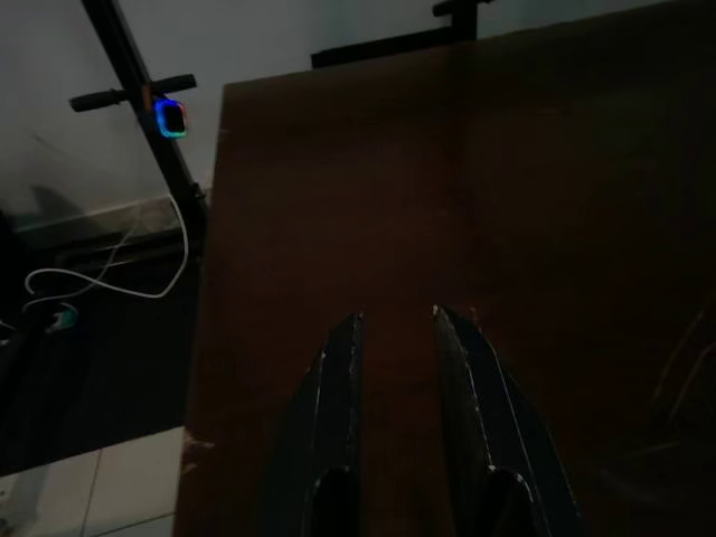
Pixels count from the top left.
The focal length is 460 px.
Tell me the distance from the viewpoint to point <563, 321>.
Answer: 23.5 cm
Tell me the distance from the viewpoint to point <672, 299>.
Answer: 23.6 cm
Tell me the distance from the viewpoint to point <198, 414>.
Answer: 21.5 cm
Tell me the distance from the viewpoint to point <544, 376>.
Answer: 21.2 cm
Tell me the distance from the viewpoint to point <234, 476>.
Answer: 19.0 cm
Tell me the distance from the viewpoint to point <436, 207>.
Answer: 32.3 cm
